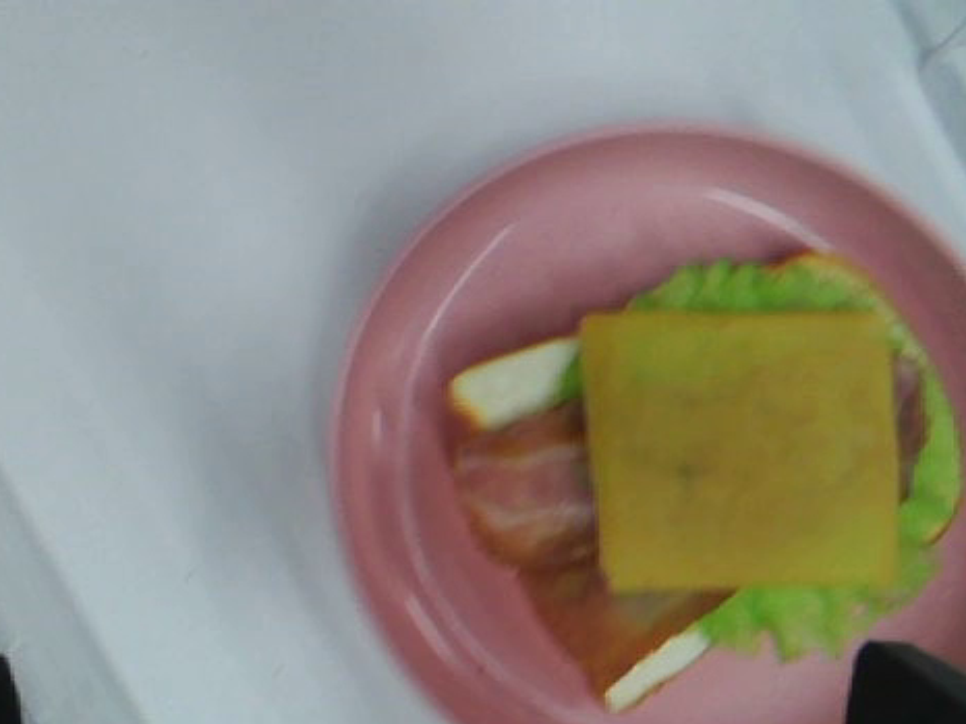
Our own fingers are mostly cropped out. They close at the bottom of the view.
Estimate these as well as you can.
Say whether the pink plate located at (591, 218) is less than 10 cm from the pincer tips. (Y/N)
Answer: N.
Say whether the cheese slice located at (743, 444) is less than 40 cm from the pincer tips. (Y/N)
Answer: Y.
